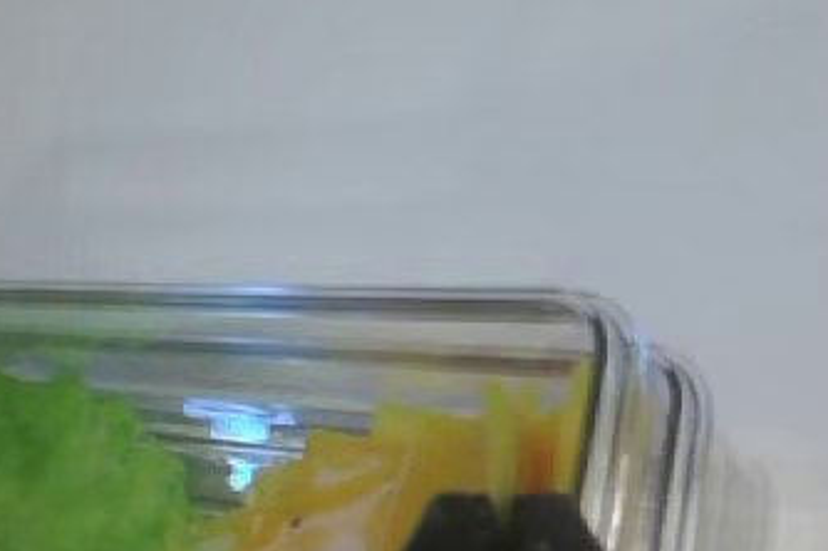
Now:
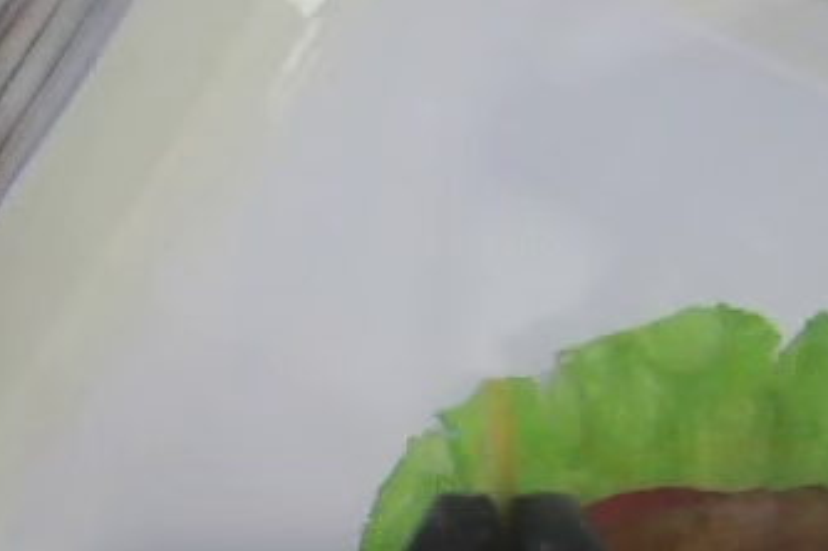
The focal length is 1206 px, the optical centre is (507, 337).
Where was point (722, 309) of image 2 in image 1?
out of view
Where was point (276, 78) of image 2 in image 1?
out of view
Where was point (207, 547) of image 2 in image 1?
out of view
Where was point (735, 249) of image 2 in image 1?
out of view
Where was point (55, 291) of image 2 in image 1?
out of view
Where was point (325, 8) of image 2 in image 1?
out of view
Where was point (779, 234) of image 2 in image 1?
out of view
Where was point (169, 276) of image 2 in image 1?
out of view
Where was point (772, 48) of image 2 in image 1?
out of view
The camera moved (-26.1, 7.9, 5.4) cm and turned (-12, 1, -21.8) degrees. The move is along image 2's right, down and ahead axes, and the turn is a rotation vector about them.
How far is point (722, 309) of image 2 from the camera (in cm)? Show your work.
In image 1: out of view, so can't triangulate
Depth ≈ 20.5 cm
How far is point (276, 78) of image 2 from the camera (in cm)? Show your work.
In image 1: out of view, so can't triangulate
Depth ≈ 28.4 cm
